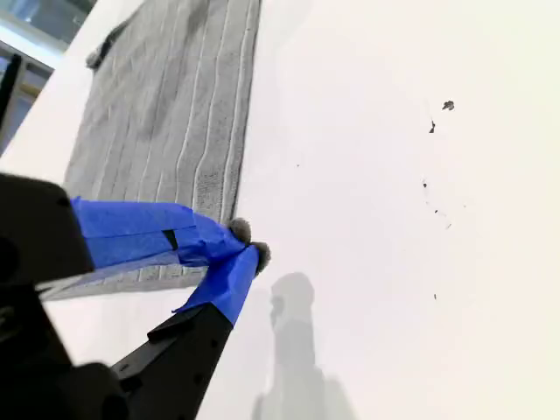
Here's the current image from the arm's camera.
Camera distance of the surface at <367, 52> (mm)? 169 millimeters.
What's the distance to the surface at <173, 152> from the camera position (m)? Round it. 0.26 meters.
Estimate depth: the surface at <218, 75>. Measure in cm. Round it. 26 centimeters.
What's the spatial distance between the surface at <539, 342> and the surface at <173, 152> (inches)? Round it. 9 inches.
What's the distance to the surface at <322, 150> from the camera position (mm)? 169 millimeters.
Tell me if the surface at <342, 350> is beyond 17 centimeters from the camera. No.
